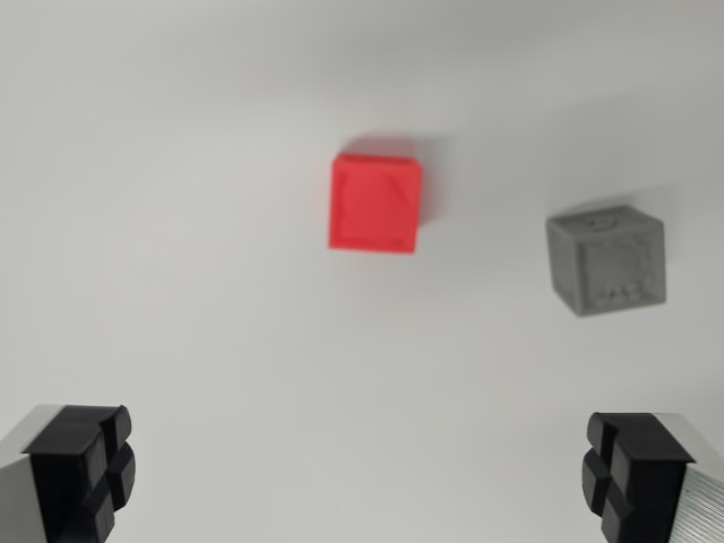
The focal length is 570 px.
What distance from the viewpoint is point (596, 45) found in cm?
36.8

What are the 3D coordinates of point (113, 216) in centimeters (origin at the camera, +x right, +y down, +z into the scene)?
(-18.0, -4.0, 40.5)

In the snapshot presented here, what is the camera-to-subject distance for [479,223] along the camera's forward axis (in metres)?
0.403

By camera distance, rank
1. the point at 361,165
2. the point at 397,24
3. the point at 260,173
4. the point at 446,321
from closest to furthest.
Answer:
1. the point at 361,165
2. the point at 397,24
3. the point at 260,173
4. the point at 446,321

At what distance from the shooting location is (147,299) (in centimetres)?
42.2

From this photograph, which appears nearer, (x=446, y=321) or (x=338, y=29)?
(x=338, y=29)

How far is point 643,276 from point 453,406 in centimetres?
17.0

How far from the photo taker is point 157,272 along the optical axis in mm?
416

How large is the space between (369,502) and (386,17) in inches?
14.43

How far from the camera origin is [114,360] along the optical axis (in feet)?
1.434

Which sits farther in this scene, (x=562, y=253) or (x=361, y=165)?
(x=562, y=253)

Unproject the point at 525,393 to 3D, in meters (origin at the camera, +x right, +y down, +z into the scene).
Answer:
(0.119, 0.092, 0.441)

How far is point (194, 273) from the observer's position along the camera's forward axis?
1.364ft

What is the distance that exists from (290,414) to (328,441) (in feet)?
0.125

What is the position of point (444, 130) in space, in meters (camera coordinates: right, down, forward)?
(0.049, -0.096, 0.385)

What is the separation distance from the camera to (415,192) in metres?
0.344

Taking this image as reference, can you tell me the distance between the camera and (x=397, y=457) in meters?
0.459

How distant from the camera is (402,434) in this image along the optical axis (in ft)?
1.488

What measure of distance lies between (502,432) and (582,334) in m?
0.099

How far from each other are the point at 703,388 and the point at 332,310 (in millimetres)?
287

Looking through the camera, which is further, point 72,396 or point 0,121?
point 72,396

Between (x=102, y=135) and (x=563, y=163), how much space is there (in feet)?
1.024

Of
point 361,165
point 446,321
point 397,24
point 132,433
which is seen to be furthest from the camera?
point 132,433
